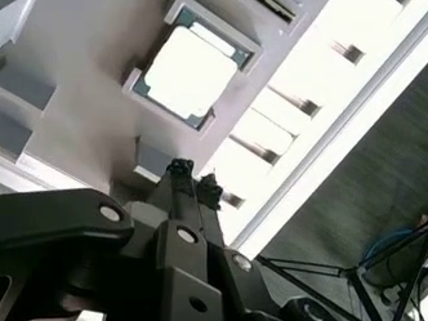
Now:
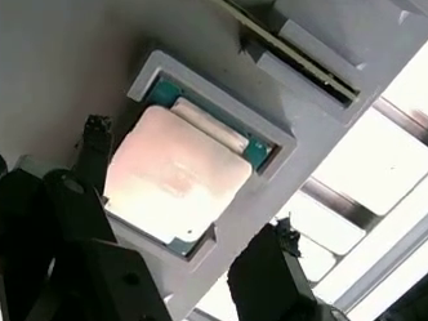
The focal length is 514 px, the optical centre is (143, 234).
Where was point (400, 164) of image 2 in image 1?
[329, 70]
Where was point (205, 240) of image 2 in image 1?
[209, 116]
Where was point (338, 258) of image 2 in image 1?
[294, 137]
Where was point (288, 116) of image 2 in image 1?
[258, 34]
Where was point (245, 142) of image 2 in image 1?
[233, 50]
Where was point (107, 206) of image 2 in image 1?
[149, 93]
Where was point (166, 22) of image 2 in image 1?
out of view
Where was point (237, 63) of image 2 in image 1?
[228, 3]
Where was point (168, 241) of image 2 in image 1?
[186, 117]
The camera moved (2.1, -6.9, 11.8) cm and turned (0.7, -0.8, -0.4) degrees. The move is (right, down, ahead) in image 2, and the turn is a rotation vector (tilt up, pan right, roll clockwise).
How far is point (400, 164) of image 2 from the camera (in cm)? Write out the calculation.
In image 1: (329, 70)
Lens distortion: small
Without the rotation = (329, 70) rotated by (-0.7, 0.8, 0.4) degrees = (338, 77)
Parallax in y = 77 - 164 = -87 px
Pixels from centre = 77 - 234 = -157 px
Depth = (focal length * move down - pixels from centre * move ahead) / parallax = (514 * (-6.9) - (-157) * 11.8) / (-87) = (-3546.6 - (-1852.6)) / (-87) = -1694 / (-87) = 19.5 cm
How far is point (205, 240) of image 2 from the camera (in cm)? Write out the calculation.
In image 1: (209, 116)
Lens distortion: small
Without the rotation = (209, 116) rotated by (-0.7, 0.8, 0.4) degrees = (217, 123)
Parallax in y = 123 - 240 = -117 px
Pixels from centre = 123 - 234 = -111 px
Depth = (focal length * move down - pixels from centre * move ahead) / parallax = (514 * (-6.9) - (-111) * 11.8) / (-117) = (-3546.6 - (-1309.8)) / (-117) = -2236.8 / (-117) = 19.1 cm
